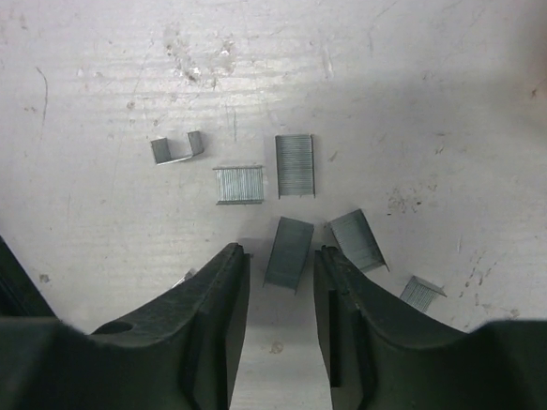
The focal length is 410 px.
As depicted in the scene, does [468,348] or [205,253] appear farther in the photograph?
[205,253]

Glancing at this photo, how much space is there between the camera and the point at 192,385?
0.249 ft

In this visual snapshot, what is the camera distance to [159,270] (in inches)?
6.16

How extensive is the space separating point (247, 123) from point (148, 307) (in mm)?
76

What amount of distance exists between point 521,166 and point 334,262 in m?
0.076

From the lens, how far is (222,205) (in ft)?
0.490

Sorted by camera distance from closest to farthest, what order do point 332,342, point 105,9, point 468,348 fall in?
1. point 468,348
2. point 332,342
3. point 105,9

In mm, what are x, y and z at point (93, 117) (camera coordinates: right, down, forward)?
(-64, -31, 146)

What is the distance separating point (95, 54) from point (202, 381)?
0.115 metres

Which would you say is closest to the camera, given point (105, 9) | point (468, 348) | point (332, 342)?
point (468, 348)

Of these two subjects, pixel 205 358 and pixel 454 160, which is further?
pixel 454 160

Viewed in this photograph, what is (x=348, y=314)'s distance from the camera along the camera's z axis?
89 millimetres

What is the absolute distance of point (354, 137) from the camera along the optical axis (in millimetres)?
141

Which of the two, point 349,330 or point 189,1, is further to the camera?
point 189,1

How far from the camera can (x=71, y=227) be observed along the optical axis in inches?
6.12

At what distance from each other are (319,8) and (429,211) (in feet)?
0.260

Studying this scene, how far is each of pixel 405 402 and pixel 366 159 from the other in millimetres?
99

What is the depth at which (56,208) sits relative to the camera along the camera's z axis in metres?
0.154

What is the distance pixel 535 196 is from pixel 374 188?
0.188 feet

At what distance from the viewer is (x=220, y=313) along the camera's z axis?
4.16 inches

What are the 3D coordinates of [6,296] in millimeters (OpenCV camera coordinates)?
(-98, 34, 152)

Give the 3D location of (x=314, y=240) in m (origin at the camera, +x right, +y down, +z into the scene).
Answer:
(0.015, 0.013, 0.150)

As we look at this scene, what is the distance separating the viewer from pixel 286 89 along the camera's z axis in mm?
139
